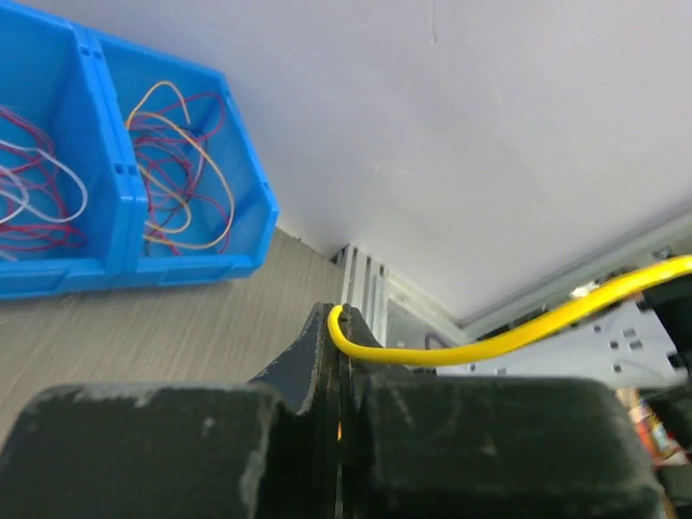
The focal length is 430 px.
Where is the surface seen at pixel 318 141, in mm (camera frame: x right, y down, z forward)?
(-39, -164, 579)

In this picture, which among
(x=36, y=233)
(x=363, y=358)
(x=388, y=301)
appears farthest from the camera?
(x=388, y=301)

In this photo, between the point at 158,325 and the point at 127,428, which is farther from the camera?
the point at 158,325

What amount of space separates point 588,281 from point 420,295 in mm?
273

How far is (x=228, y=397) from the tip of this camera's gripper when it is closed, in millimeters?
116

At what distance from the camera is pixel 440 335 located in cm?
74.0

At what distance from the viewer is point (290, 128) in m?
0.569

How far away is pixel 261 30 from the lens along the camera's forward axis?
48.7cm

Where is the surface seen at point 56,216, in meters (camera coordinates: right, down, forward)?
(-0.275, -0.043, 0.398)

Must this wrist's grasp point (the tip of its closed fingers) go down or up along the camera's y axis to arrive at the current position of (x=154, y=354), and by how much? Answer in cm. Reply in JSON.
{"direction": "down", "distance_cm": 6.9}

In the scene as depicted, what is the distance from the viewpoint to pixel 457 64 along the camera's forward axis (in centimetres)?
49.7

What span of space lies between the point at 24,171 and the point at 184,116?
0.595ft

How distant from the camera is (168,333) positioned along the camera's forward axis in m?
0.420

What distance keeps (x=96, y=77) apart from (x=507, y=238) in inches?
22.75

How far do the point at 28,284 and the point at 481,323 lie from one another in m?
0.682

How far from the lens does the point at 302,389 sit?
2.96 inches

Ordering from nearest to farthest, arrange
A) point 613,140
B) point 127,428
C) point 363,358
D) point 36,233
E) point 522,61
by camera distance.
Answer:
point 127,428, point 363,358, point 36,233, point 522,61, point 613,140

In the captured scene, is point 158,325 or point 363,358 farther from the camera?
point 158,325

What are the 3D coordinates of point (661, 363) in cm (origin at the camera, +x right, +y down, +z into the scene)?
(23.2, 7.6, 31.1)

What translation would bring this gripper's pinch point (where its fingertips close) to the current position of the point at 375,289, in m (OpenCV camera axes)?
(0.050, 0.026, 0.541)

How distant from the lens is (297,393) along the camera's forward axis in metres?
0.074

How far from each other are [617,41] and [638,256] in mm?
323

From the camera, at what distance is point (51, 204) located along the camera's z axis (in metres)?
0.401

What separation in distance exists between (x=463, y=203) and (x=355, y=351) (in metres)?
0.573

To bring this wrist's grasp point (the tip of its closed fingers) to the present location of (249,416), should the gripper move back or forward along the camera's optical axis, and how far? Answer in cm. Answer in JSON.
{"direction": "back", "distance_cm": 11.7}

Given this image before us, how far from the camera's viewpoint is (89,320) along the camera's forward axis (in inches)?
14.85

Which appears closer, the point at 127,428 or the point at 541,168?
the point at 127,428
